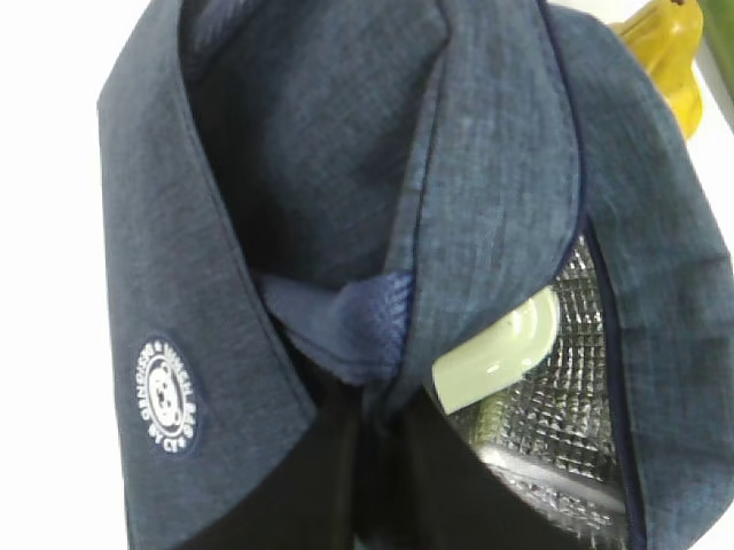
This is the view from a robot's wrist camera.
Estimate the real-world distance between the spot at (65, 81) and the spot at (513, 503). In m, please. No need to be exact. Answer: 0.31 meters
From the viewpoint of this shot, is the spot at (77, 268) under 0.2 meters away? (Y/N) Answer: N
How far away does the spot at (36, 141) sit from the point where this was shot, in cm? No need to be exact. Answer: 29 centimeters
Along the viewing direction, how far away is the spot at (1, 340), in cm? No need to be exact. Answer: 27 centimeters
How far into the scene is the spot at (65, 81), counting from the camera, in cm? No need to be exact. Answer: 30 centimeters
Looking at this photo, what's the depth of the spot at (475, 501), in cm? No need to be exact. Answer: 7 centimeters
